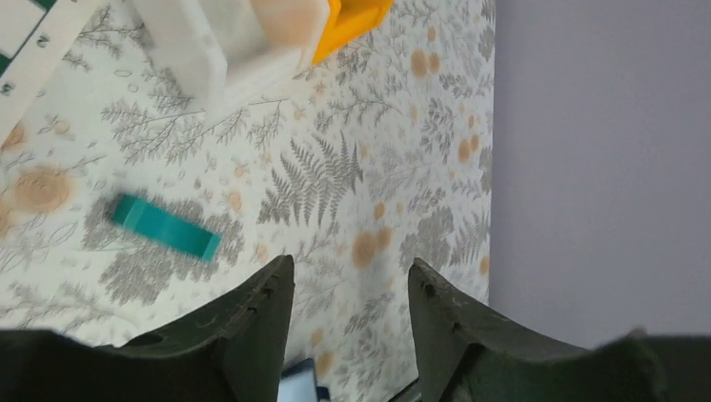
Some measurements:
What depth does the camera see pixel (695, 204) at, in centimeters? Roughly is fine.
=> ~59 centimeters.
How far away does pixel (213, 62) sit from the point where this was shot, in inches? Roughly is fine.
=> ~10 inches.
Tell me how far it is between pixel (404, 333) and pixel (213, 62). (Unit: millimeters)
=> ~467 millimeters.
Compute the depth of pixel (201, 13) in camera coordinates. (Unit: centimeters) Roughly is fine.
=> ~25 centimeters.
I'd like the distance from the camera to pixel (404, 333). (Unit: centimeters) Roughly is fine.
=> ~60 centimeters.
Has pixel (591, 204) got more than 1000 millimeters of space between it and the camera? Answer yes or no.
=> No.
